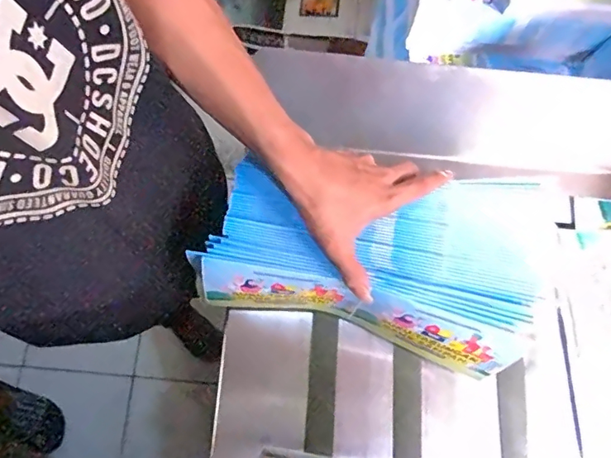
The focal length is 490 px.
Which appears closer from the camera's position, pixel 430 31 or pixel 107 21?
pixel 107 21

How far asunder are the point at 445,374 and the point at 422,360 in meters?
0.03

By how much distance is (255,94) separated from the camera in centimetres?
38.9

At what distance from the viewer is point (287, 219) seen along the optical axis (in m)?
0.45

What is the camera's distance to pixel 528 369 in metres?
0.56

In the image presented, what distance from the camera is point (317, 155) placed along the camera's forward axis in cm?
41.0

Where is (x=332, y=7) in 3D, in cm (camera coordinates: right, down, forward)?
(8.8, -72.4, 159.3)

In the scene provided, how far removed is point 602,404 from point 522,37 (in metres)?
0.59

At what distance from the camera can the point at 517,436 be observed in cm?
54.9

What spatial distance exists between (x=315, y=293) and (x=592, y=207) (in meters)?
0.41

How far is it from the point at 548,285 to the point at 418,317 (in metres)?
0.21

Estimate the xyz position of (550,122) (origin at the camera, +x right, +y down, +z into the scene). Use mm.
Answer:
(307, -134, 618)

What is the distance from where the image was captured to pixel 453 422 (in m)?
0.55

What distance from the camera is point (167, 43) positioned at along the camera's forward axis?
379 millimetres

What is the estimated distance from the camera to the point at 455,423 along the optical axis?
546mm

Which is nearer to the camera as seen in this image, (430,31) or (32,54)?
(32,54)

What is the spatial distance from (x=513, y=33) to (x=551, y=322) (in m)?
0.51

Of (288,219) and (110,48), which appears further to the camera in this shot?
(288,219)

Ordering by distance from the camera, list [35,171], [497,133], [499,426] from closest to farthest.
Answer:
[35,171]
[499,426]
[497,133]

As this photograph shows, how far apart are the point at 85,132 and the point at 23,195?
0.193ft

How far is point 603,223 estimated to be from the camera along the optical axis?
0.62 metres

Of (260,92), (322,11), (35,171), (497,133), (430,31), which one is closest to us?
(35,171)

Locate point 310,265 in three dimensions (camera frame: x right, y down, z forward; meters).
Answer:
(0.004, 0.034, 0.444)
